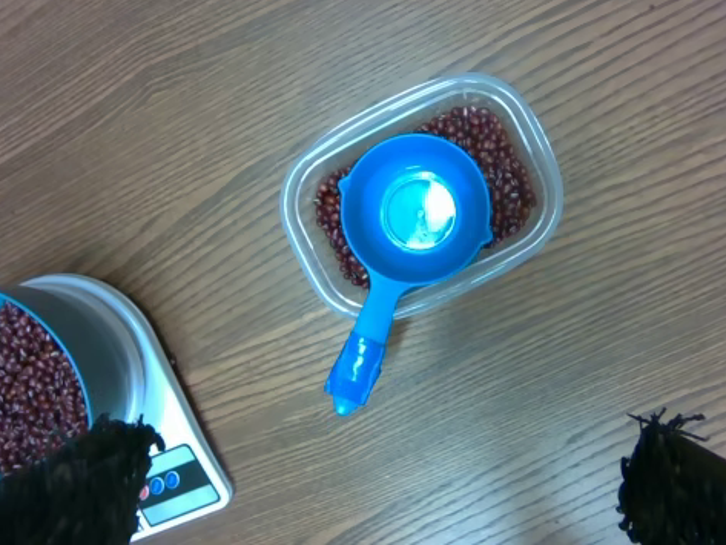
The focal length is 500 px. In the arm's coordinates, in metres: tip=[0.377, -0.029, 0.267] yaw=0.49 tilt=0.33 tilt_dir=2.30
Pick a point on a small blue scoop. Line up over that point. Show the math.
Small blue scoop: at (413, 189)
Where the gripper would land: (421, 288)
Error right in the picture ~ -0.007 m
Error up in the picture ~ 0.058 m
Picture right, in the arm's axes = (cos(yaw), sin(yaw)) = (cos(0.49), sin(0.49)) = (0.882, 0.471)
Picture up, in the arm's axes = (-sin(yaw), cos(yaw)) = (-0.471, 0.882)
Move = error right * picture right + error up * picture up = -0.007 * (0.882, 0.471) + 0.058 * (-0.471, 0.882) = (-0.033, 0.048) m
Target = tip + move = (0.377, -0.029) + (-0.033, 0.048) = (0.344, 0.019) m
Distance to move = sqrt((-0.033)**2 + 0.048**2) = 0.058 m
Lined up already (within 0.02 m)? 0.058 >= 0.02, so no
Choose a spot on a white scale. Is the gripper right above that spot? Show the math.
White scale: at (188, 492)
Where the gripper would land: (421, 288)
Error right in the picture ~ -0.183 m
Error up in the picture ~ -0.175 m
Picture right, in the arm's axes = (cos(yaw), sin(yaw)) = (cos(0.49), sin(0.49)) = (0.882, 0.471)
Picture up, in the arm's axes = (-sin(yaw), cos(yaw)) = (-0.471, 0.882)
Move = error right * picture right + error up * picture up = -0.183 * (0.882, 0.471) + (-0.175) * (-0.471, 0.882) = (-0.079, -0.241) m
Target = tip + move = (0.377, -0.029) + (-0.079, -0.241) = (0.298, -0.270) m
Distance to move = sqrt((-0.079)**2 + (-0.241)**2) = 0.254 m
Lined up (within 0.02 m)? 0.254 >= 0.02, so no
